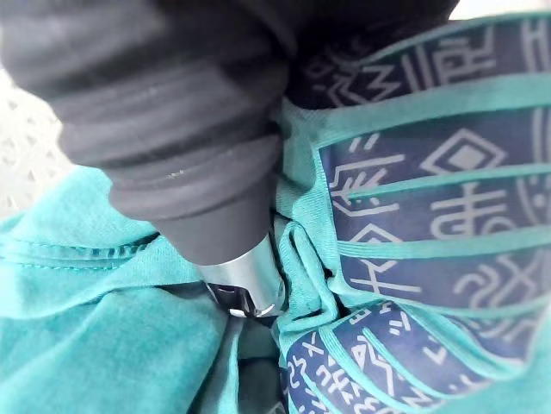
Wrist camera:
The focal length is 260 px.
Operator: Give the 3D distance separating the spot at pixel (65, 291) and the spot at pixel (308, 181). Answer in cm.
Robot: Approximately 7.8cm.
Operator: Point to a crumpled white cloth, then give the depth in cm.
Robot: I'd need a view that shows the crumpled white cloth, and this one doesn't.
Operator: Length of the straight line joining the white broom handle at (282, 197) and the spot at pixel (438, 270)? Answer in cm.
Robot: I don't see a white broom handle.
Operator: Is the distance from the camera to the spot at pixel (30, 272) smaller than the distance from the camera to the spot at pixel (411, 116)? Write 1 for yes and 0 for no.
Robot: 0
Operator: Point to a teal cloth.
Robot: (414, 197)
